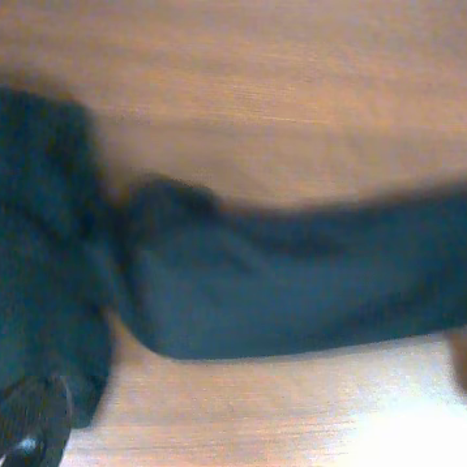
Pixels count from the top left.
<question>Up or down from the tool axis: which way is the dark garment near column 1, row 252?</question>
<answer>down</answer>
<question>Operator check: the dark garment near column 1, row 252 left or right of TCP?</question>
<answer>left</answer>
